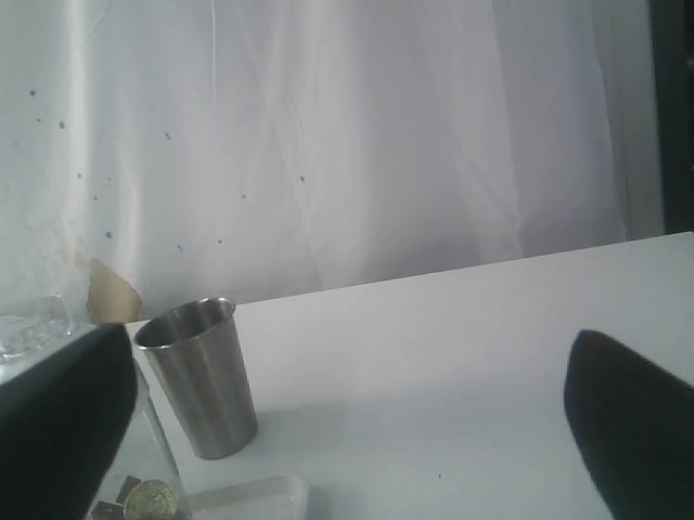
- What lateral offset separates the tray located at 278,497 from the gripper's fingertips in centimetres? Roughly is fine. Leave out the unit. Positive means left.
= +5
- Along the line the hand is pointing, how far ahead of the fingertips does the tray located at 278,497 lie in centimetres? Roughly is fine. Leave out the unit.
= 22
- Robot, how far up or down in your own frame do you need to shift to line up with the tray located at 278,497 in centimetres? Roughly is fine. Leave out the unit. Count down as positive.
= +27
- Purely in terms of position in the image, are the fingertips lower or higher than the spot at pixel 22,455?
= higher
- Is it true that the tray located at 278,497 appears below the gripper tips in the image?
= yes
